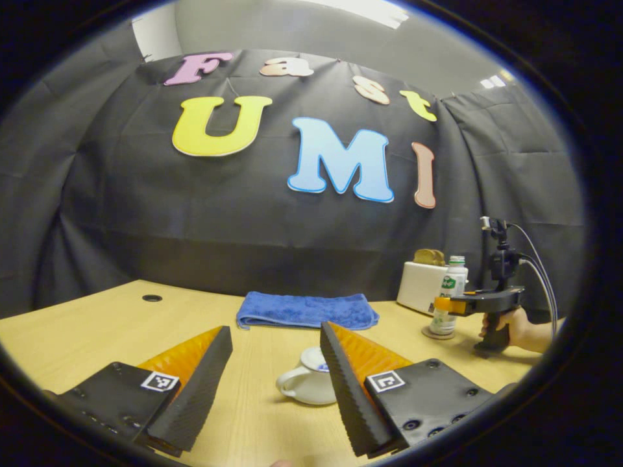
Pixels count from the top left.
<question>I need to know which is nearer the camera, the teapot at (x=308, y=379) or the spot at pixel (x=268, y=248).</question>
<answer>the teapot at (x=308, y=379)</answer>
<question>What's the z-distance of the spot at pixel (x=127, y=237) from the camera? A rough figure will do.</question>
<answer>50 cm</answer>
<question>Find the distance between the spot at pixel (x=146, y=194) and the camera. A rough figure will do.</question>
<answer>51 cm</answer>
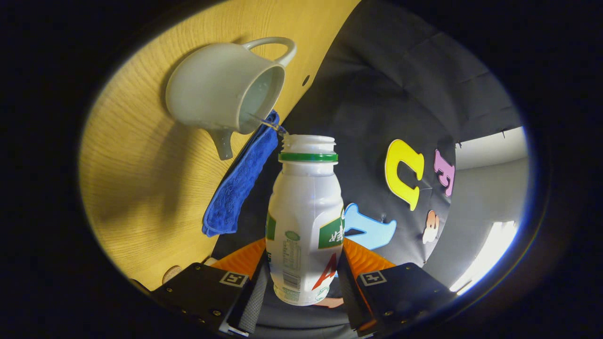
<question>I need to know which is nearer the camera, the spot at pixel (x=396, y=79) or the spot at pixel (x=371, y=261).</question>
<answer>the spot at pixel (x=371, y=261)</answer>
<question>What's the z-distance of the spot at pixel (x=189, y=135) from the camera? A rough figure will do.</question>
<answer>12 cm</answer>
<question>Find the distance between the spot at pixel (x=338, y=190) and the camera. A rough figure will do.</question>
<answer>9 cm</answer>
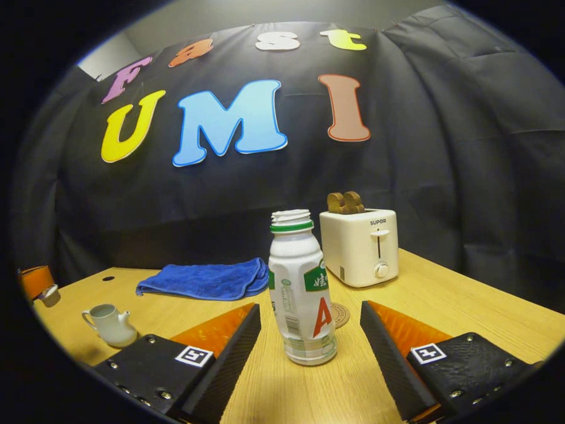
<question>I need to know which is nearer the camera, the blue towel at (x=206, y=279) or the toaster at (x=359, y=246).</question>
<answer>the toaster</answer>
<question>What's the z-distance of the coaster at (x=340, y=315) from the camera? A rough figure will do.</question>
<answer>27 cm</answer>
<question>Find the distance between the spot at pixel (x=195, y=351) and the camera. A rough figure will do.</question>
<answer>7 cm</answer>
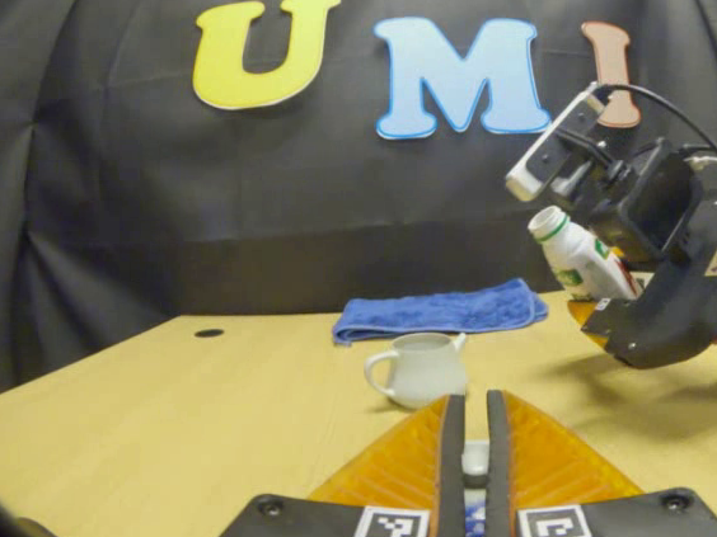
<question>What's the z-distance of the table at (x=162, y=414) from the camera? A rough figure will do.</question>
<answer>39 cm</answer>
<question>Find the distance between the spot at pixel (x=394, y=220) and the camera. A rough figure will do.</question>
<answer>81 cm</answer>
